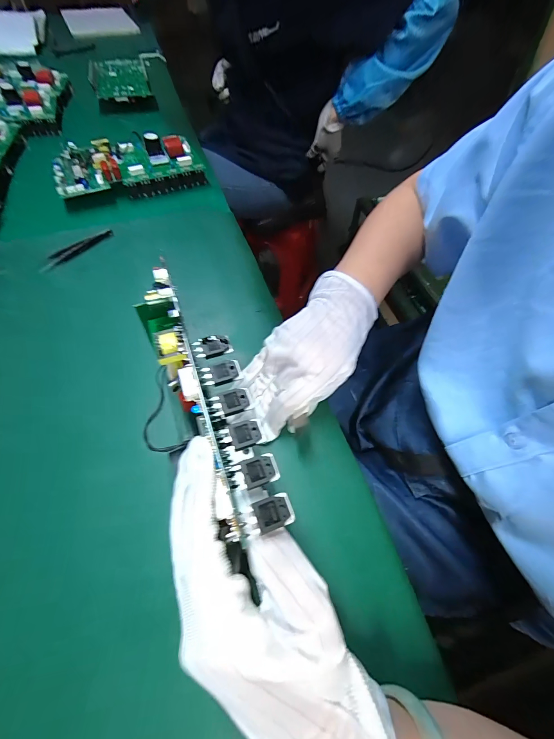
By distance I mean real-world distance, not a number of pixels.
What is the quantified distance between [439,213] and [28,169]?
677 mm

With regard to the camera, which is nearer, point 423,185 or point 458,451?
point 458,451

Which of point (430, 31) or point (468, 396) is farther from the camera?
point (430, 31)

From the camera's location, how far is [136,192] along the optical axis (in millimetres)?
502

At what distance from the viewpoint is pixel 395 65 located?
0.576 metres

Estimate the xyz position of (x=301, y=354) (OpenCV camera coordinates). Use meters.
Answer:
(0.022, -0.013, 0.270)

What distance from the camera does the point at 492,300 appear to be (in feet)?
0.844

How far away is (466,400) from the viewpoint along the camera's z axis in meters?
0.288

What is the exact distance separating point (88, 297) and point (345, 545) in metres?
0.393

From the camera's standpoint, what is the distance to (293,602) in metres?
0.144

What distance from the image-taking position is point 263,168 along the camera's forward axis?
78.6 cm

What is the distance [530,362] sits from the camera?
0.745 feet

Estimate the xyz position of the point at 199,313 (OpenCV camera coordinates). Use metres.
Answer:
(-0.096, -0.069, 0.384)

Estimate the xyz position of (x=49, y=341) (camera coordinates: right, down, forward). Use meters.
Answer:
(-0.260, -0.031, 0.354)

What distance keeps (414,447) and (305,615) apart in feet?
0.838

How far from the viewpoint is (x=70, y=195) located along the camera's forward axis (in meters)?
0.463

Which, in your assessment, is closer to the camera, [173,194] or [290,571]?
[290,571]

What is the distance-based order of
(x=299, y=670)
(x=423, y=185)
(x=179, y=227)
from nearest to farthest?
(x=299, y=670) → (x=423, y=185) → (x=179, y=227)

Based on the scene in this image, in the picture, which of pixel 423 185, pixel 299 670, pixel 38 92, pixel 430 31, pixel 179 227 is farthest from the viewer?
pixel 38 92

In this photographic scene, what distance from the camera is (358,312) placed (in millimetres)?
292

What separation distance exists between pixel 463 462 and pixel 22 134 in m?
0.876

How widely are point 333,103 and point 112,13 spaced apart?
1.048 meters

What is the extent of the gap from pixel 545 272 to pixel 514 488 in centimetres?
16.3
